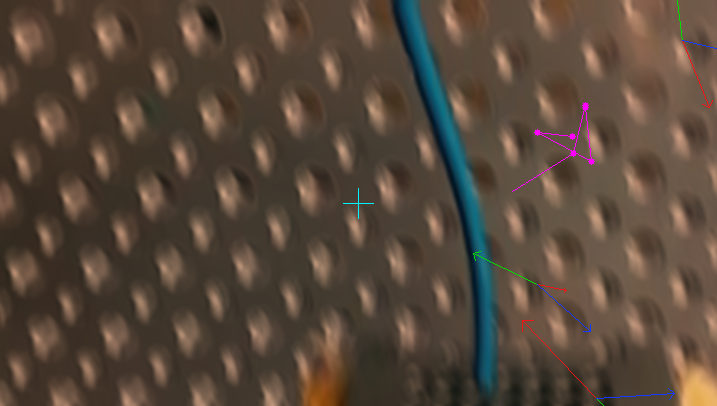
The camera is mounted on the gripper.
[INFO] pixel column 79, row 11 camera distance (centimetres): 24
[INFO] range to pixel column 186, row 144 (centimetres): 25
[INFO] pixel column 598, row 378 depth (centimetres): 12
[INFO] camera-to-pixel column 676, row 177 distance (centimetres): 23
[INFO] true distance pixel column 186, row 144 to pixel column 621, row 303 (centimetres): 12
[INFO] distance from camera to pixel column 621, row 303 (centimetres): 24
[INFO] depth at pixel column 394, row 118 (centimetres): 24
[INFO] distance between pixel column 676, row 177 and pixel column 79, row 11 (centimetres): 14
